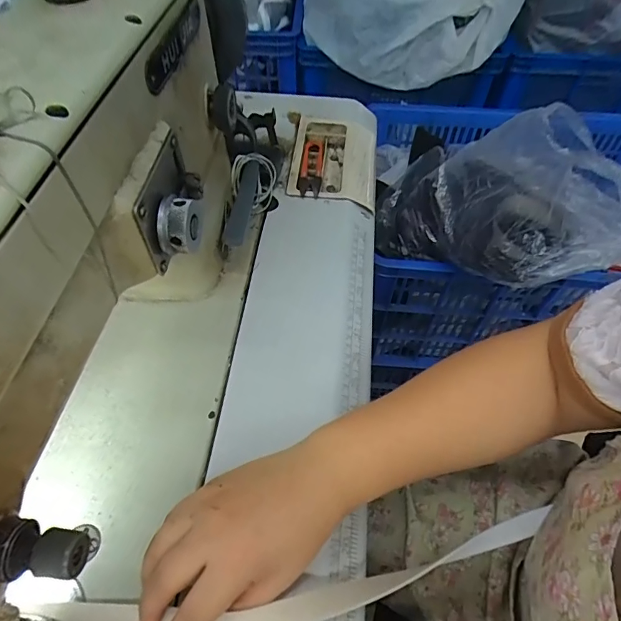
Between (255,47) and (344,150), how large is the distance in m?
0.888

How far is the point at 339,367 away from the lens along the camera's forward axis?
1.274ft

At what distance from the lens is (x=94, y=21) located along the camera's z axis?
24.7 centimetres

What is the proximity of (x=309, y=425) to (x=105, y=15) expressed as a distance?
1.011 feet

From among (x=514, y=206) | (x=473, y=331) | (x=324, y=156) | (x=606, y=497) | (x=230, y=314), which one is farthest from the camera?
(x=473, y=331)

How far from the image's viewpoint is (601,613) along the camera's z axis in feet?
0.671

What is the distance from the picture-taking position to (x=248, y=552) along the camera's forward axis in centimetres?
24.8

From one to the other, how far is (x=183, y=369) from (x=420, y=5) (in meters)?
1.129

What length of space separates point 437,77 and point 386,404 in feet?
3.790

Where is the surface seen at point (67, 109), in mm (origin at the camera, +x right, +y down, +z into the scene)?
(-111, -92, 203)

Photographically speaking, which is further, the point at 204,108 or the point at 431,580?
the point at 431,580

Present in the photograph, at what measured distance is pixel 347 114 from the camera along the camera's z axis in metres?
0.617

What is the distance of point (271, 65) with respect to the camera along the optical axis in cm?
125.2

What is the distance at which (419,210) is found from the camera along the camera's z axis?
64.0cm

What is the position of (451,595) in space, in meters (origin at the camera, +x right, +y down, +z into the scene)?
(0.134, 0.270, 0.423)

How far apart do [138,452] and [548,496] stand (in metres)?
0.386

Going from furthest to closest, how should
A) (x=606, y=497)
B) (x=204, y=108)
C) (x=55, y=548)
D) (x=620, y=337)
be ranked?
(x=204, y=108) > (x=620, y=337) > (x=606, y=497) > (x=55, y=548)

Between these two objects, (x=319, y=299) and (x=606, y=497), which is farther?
(x=319, y=299)

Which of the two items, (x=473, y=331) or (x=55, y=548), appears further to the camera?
(x=473, y=331)

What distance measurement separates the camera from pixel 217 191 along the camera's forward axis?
42.4 cm

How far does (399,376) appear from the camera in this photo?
95.4 centimetres

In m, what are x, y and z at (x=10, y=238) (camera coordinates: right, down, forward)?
(-0.115, -0.028, 0.171)

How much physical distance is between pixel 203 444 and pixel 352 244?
24.9 cm
